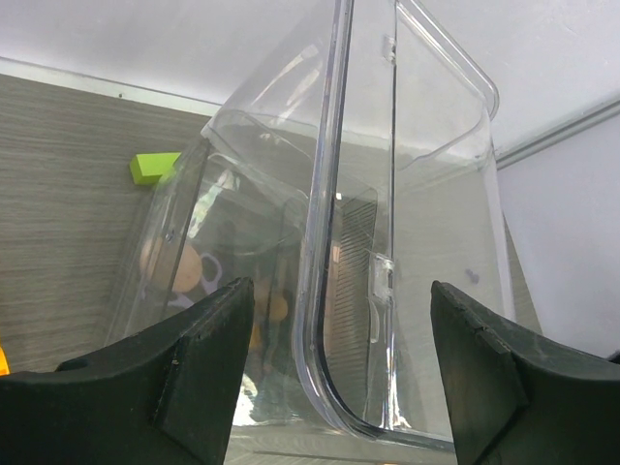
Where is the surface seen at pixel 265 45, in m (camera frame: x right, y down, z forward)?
(-0.048, -0.211, 0.477)

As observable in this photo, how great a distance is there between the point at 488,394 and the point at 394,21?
0.225 meters

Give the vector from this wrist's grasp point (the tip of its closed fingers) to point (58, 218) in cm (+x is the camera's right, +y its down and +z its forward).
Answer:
(-23.7, -3.1, 24.8)

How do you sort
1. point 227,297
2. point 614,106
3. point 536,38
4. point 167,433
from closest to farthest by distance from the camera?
point 167,433 < point 227,297 < point 536,38 < point 614,106

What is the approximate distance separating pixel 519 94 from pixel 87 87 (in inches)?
25.98

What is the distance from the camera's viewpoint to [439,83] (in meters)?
0.277

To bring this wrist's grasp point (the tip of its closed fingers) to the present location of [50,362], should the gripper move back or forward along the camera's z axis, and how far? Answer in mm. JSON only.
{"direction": "forward", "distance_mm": 208}

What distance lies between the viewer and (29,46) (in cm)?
41.7

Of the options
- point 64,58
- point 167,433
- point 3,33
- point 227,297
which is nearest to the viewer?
point 167,433

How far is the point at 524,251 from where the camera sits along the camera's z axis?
0.959 m

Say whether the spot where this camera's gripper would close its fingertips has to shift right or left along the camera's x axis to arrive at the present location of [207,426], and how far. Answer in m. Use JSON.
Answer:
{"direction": "left", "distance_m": 0.036}

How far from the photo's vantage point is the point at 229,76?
20.31 inches

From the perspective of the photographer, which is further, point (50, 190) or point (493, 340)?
point (50, 190)

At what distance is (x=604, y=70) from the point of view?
68.8 centimetres

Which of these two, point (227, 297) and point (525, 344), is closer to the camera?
point (525, 344)

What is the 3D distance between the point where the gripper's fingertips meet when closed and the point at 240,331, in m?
0.039

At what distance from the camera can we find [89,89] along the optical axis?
45.8cm

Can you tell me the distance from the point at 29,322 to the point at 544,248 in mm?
957

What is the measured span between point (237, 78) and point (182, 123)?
0.285 ft

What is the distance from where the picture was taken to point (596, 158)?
2.765ft

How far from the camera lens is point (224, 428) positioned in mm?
116

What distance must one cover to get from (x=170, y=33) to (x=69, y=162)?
0.162 metres

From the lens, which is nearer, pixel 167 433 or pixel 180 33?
pixel 167 433

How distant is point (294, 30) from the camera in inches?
18.17

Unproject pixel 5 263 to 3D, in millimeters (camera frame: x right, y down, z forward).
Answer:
(-247, 25, 362)

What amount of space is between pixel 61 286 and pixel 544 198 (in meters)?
0.945

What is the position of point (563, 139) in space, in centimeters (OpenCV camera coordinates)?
(57.0, -21.1, 88.9)
